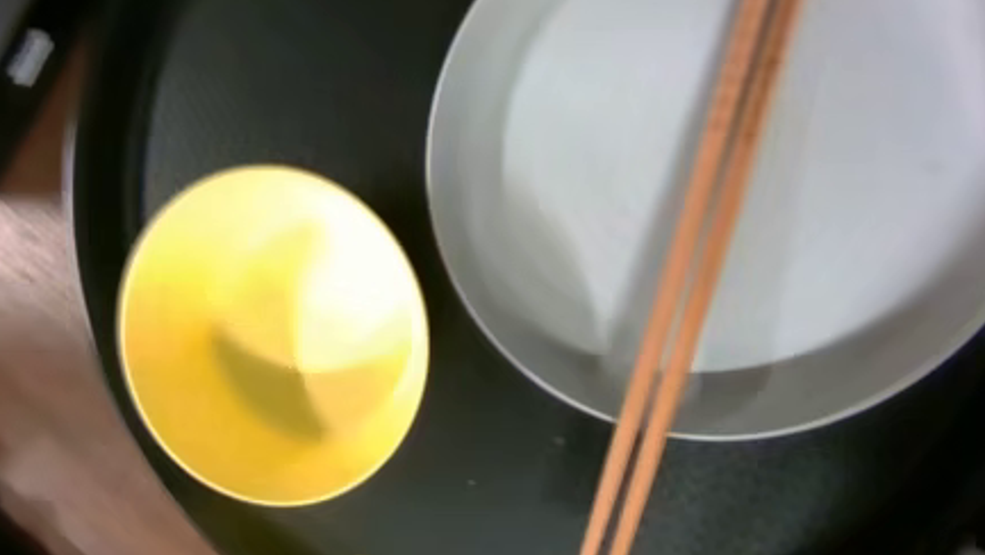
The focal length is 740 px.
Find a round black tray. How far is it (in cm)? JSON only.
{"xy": [508, 515], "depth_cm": 28.8}
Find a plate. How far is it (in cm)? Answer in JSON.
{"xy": [870, 169], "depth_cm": 23.6}
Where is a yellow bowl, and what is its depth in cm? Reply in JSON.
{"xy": [271, 333], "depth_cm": 31.1}
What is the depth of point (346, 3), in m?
0.290
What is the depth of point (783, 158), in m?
0.244
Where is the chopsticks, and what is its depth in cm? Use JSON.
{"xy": [701, 260], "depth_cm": 23.9}
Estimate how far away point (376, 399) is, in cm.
29.8
